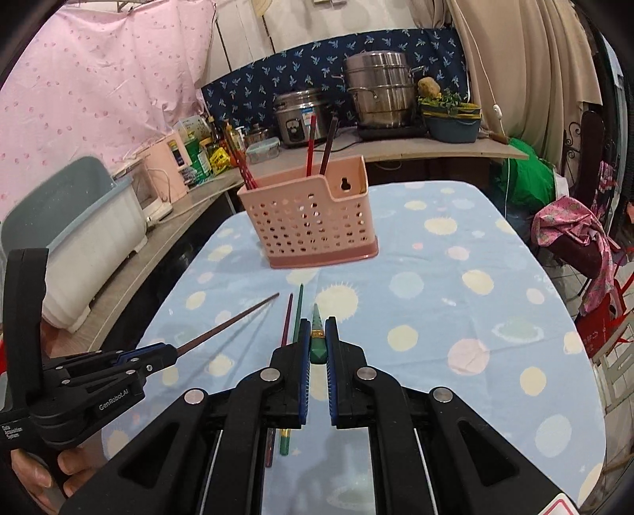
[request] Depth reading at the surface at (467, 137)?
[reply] Roughly 67.3 centimeters.
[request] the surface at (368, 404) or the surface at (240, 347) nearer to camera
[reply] The surface at (368, 404).
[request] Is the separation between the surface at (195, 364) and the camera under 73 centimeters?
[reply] Yes.
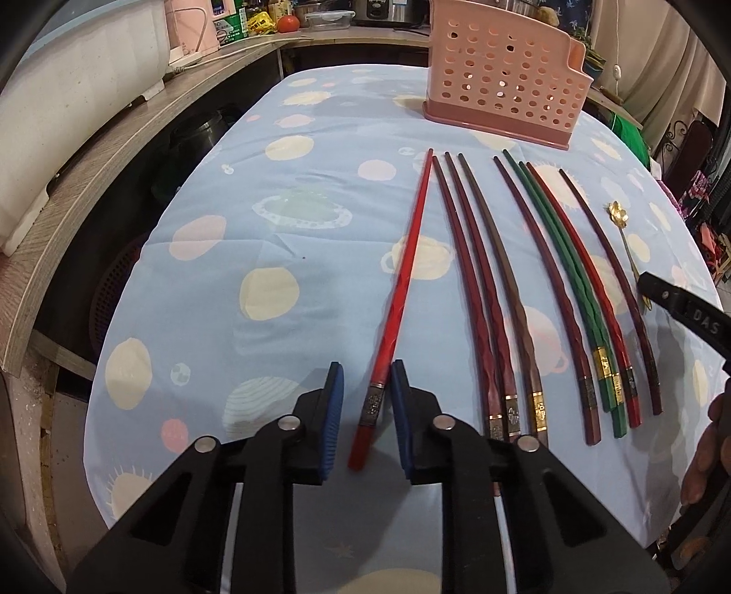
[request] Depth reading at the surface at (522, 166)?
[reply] Roughly 21.2 centimeters.
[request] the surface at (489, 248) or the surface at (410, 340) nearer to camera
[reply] The surface at (410, 340).
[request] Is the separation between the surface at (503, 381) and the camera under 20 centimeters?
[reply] Yes.
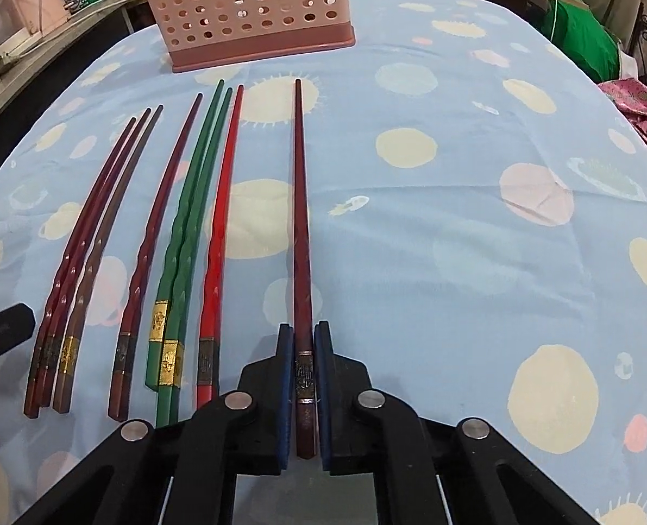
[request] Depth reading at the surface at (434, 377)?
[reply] Roughly 11.7 centimeters.
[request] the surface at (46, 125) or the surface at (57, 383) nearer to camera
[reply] The surface at (57, 383).
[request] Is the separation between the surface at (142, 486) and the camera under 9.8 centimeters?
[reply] Yes.
